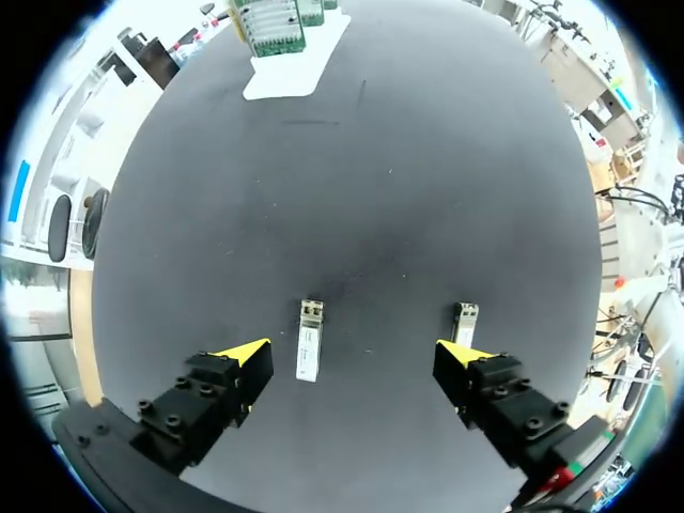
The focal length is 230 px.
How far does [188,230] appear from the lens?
0.511 ft

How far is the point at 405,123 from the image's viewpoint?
0.542ft

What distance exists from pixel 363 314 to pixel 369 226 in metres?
0.06

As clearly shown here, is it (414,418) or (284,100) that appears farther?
(284,100)

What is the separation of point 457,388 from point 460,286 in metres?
0.09

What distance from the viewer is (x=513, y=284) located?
0.475 ft

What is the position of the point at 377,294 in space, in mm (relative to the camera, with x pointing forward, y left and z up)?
(147, -17, -22)

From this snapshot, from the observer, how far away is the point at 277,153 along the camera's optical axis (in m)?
0.16

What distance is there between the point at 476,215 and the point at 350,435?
194mm

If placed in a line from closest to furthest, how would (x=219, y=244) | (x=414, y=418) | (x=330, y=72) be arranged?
(x=414, y=418) < (x=219, y=244) < (x=330, y=72)

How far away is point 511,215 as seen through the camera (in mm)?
152

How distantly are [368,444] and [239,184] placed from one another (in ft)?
0.76

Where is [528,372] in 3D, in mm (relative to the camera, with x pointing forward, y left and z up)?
(133, -154, -98)

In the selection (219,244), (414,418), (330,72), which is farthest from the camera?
(330,72)

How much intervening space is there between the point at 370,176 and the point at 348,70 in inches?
5.71

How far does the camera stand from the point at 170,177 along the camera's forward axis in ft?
0.54

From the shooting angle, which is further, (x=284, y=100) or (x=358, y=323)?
(x=284, y=100)

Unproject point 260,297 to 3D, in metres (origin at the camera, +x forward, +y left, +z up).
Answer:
(0.148, 0.065, -0.026)

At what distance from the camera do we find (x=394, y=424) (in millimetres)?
132

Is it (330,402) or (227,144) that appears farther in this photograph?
(227,144)

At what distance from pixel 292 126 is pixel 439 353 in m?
0.20

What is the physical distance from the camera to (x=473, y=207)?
15.4 centimetres

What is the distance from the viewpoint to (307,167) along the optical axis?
161 millimetres
